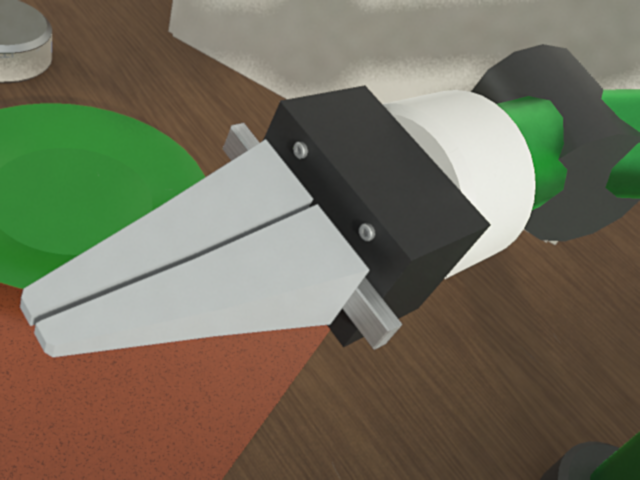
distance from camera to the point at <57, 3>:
65.4 cm.
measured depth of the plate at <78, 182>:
48.5 cm.
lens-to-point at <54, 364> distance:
38.3 cm.
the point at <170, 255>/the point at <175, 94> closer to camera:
The point at <170, 255>.
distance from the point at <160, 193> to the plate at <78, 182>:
5.8 cm.
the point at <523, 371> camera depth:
48.6 cm.
